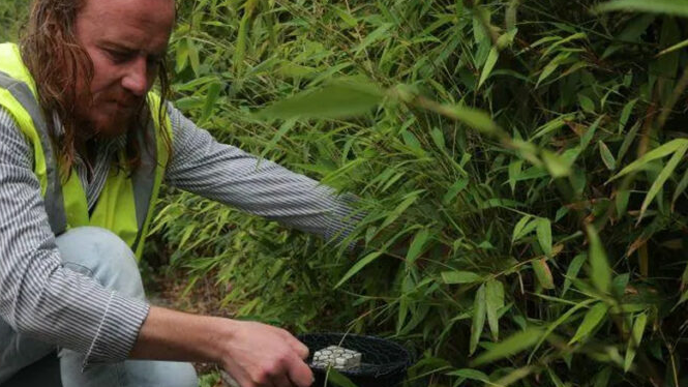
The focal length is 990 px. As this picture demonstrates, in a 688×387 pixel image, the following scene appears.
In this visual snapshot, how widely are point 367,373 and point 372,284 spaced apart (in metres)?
0.55

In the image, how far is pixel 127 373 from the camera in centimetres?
218

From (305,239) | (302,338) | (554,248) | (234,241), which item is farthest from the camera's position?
(234,241)

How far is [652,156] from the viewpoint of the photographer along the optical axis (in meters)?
1.57

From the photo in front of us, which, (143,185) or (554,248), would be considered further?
(143,185)

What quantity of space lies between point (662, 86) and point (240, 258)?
5.60 ft

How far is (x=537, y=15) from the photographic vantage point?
82.3 inches

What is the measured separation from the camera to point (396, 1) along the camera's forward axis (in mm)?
2206

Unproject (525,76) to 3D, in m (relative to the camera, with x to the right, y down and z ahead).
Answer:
(0.37, -0.24, 2.08)

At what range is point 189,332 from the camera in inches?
76.4

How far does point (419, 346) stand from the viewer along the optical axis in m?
2.48

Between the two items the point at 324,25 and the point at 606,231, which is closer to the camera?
the point at 606,231

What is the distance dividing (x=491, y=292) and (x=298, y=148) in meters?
0.83

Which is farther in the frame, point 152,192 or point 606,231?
point 152,192

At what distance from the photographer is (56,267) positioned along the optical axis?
77.5 inches

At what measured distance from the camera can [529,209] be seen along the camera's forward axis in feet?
6.87

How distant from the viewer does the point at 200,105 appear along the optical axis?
2582 millimetres

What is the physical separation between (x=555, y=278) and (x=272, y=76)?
977 mm

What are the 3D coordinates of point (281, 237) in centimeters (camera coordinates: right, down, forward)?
(-18, 13, 286)

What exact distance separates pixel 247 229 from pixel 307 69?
3.49 feet

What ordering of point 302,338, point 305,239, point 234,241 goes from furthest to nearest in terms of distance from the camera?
point 234,241 > point 305,239 > point 302,338

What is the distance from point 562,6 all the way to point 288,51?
816 millimetres

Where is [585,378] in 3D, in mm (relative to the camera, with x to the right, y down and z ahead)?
(490, 377, 2036)
